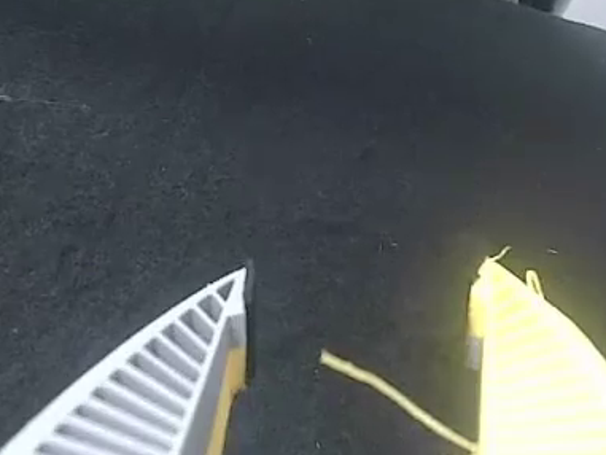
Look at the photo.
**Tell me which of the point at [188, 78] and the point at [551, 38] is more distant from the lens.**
The point at [551, 38].

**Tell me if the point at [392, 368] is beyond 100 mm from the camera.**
Yes.

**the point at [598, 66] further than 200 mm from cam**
Yes.

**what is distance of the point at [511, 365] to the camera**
107 mm.

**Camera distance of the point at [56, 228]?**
254 mm.

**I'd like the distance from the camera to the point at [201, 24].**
347 mm.

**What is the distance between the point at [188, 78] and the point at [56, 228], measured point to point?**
98 mm.

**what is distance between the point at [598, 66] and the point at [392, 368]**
250 mm.

